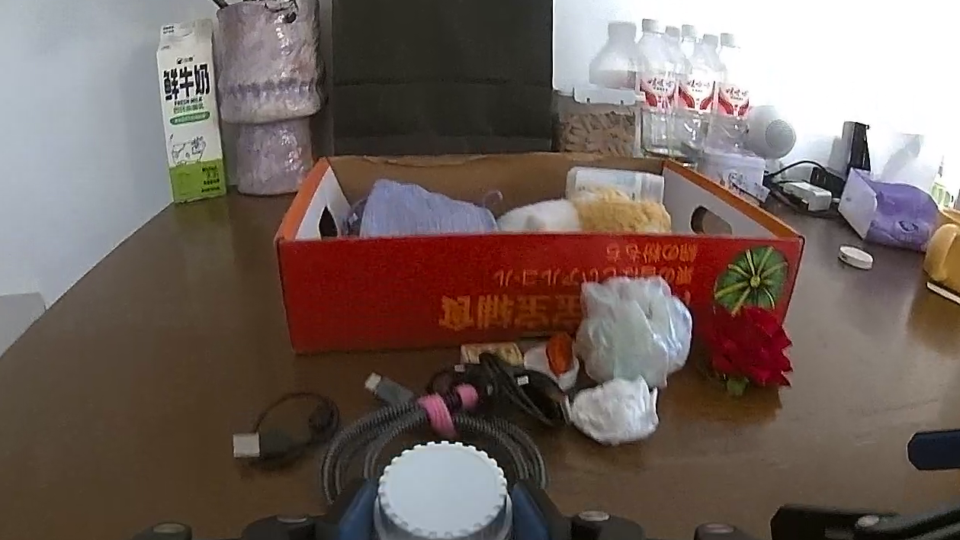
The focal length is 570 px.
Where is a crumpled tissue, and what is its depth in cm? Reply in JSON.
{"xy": [614, 411], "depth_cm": 25.4}
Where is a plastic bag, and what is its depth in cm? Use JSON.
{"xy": [637, 331], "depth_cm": 26.4}
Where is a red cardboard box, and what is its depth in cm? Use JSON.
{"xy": [527, 293], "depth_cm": 31.6}
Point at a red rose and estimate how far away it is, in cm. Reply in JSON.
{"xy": [752, 346], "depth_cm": 28.4}
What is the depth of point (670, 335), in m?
0.27
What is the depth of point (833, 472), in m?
0.23
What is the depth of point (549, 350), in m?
0.30
